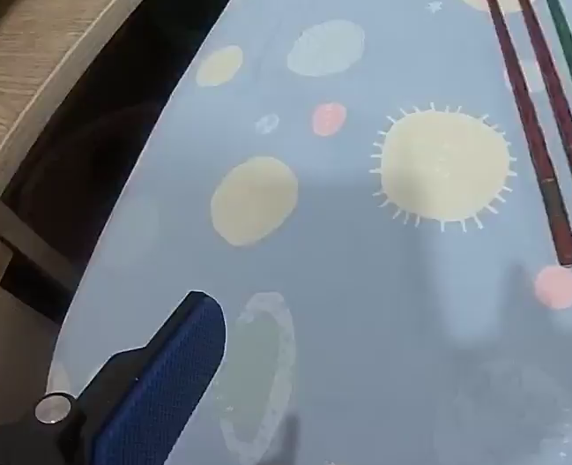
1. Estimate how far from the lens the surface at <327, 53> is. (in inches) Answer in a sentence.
The photo places the surface at <327, 53> at a depth of 11.9 inches.
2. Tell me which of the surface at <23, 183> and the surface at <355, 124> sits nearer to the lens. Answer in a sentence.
Of the surface at <23, 183> and the surface at <355, 124>, the lower depth value goes to the surface at <355, 124>.
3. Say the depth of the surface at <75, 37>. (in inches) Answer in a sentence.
The camera sees the surface at <75, 37> at a depth of 12.6 inches.
